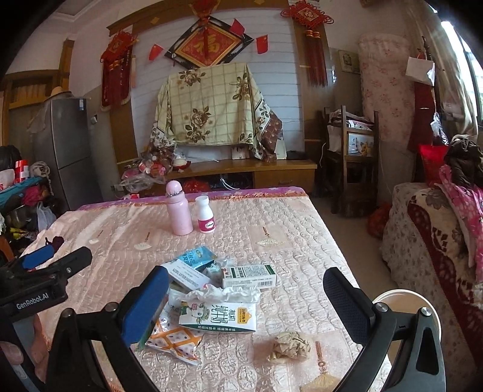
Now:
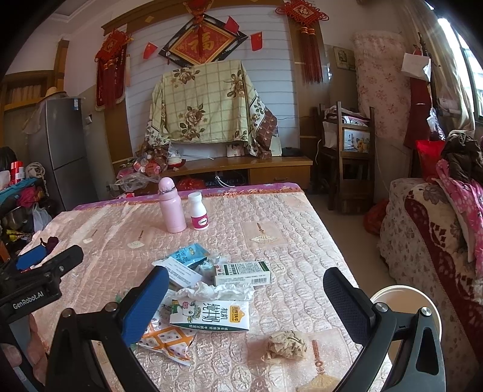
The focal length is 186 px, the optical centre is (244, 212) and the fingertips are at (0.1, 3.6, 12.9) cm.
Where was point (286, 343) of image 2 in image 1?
[291, 344]
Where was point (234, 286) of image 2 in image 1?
[241, 288]
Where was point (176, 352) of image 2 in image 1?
[184, 352]
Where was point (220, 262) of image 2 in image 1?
[227, 265]
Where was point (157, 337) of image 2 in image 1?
[166, 338]
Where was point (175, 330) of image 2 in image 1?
[183, 331]
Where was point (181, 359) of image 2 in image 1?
[189, 359]
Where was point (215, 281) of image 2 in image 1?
[222, 284]
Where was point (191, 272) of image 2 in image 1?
[199, 275]
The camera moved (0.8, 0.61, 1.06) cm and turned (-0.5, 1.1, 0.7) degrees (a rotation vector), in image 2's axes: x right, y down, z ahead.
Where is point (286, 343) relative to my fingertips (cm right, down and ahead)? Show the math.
Same point in image 1: (291, 344)
Lens distortion: too large to triangulate
Estimated depth: about 19.6 cm
Right of the camera: about 5.5 cm
Down from the camera: about 17.3 cm
Offset = (right, down, depth) - fingertips = (5.5, 17.3, 19.6) - (0.1, 3.6, 12.9) = (5.4, 13.7, 6.7) cm
Would the fingertips close on that exact spot? no
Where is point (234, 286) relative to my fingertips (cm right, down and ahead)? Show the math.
Same point in image 1: (241, 288)
Lens distortion: small
Without the rotation = (241, 288) rotated by (0.5, -1.1, -0.7) degrees = (238, 286)
Disparity in x = 238 - 234 = 4 px, too small to triangulate
Estimated depth: about 30.6 cm
Right of the camera: about -1.7 cm
Down from the camera: about 12.8 cm
Offset = (right, down, depth) - fingertips = (-1.7, 12.8, 30.6) - (0.1, 3.6, 12.9) = (-1.8, 9.2, 17.7) cm
Would the fingertips close on that exact spot? no
